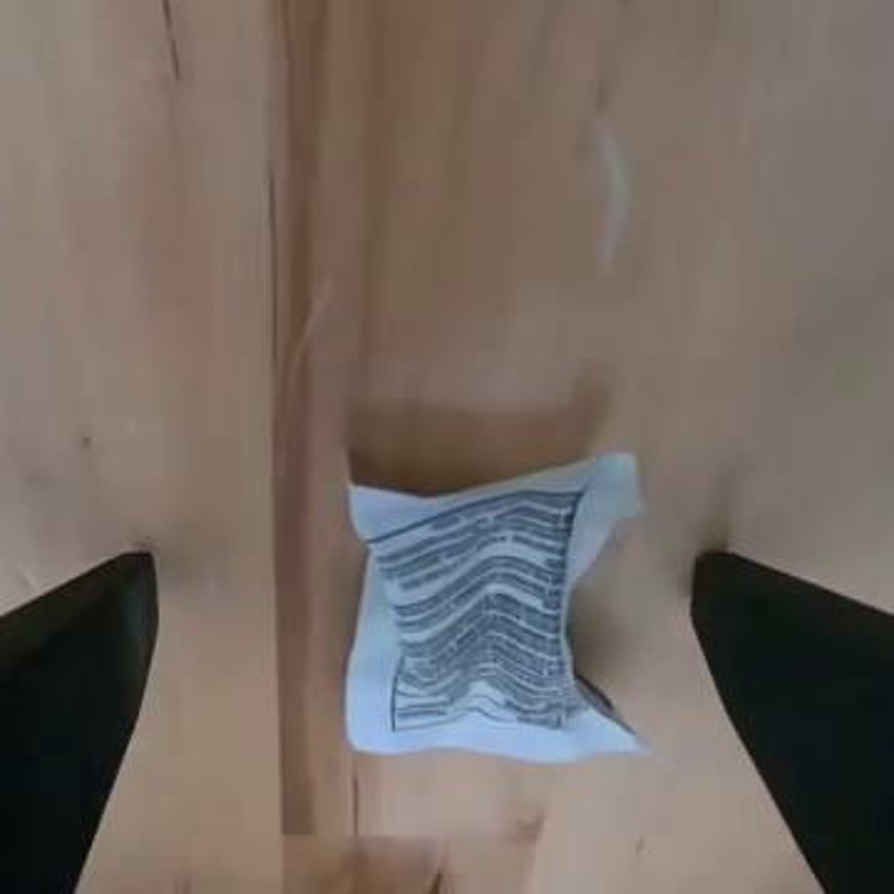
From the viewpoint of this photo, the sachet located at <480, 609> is 10.4 centimetres away.
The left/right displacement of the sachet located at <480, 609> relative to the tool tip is 0.5 centimetres to the right.
